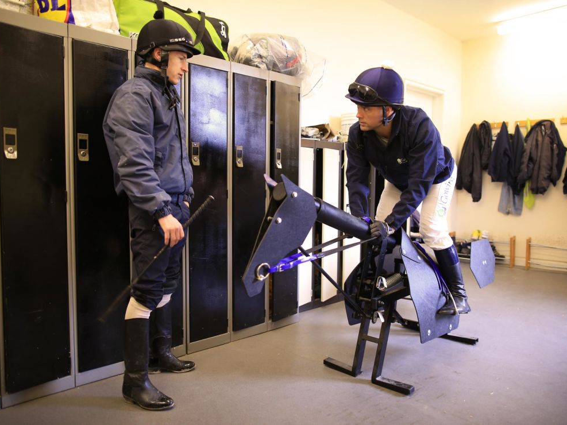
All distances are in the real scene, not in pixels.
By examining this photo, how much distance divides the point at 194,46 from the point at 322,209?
3.55ft

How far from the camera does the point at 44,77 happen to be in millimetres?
1876

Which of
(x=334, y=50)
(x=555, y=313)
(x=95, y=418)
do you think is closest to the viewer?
(x=95, y=418)

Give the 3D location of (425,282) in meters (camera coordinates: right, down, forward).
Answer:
(0.77, 0.38, 2.28)

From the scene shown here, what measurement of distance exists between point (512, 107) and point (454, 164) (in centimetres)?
384

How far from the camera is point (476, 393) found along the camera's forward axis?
2.05 meters

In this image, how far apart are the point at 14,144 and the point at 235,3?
6.72 feet

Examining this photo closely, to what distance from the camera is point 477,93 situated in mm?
6064

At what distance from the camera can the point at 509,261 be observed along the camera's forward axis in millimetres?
5662

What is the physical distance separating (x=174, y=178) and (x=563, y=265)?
5.30 m

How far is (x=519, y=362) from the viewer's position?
2440 millimetres

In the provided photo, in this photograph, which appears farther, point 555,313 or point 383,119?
point 555,313

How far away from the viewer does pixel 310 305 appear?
3488 millimetres

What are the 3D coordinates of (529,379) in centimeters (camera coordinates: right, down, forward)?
(129, 88, 221)

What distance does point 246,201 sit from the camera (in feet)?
8.98

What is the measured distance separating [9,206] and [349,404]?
5.70ft

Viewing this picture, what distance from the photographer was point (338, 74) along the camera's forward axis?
4168 millimetres

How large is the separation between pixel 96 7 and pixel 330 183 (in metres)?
2.08

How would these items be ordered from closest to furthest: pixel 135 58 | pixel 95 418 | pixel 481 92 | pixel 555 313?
pixel 95 418, pixel 135 58, pixel 555 313, pixel 481 92

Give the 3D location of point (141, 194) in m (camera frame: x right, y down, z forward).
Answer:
(-0.58, -0.07, 1.73)

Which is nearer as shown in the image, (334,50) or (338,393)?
(338,393)

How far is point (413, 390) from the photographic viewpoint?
2.07m
